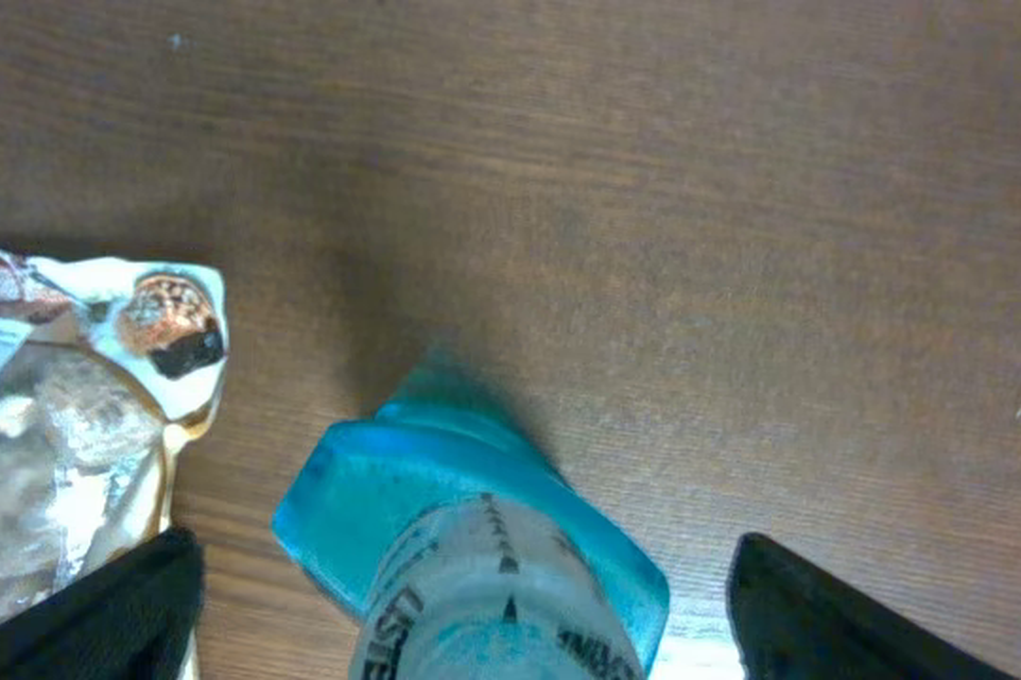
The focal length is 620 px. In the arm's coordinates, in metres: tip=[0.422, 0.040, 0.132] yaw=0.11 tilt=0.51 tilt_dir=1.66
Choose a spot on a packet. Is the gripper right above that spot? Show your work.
Packet: at (46, 359)
Where the gripper would land: (462, 564)
Error right in the image ~ -0.141 m
Error up in the image ~ 0.036 m
Image right, in the arm's axes = (cos(yaw), sin(yaw)) = (cos(0.11), sin(0.11)) = (0.994, 0.110)
Image up, in the arm's axes = (-sin(yaw), cos(yaw)) = (-0.110, 0.994)
Move = error right * image right + error up * image up = -0.141 * (0.994, 0.110) + 0.036 * (-0.110, 0.994) = (-0.144, 0.020) m
Target = tip + move = (0.422, 0.040) + (-0.144, 0.020) = (0.278, 0.060) m
Distance to move = sqrt((-0.144)**2 + 0.020**2) = 0.145 m
Lined up (within 0.02 m)? 0.145 >= 0.02, so no
